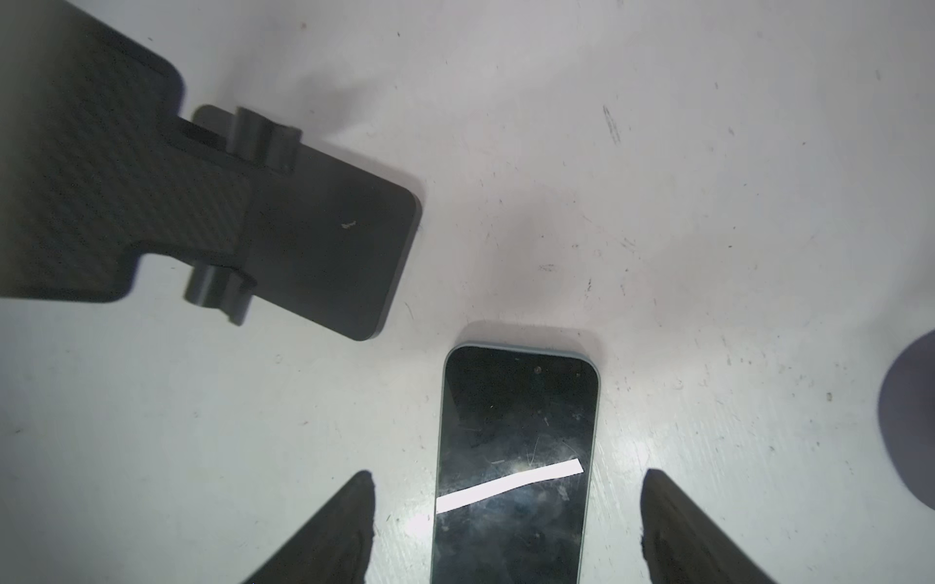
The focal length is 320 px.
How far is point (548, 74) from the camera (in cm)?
14.9
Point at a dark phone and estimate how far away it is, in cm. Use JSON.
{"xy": [514, 455], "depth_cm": 15.0}
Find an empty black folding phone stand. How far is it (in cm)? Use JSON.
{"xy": [324, 243], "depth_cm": 15.2}
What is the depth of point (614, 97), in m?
0.147
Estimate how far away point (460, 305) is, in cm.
15.8
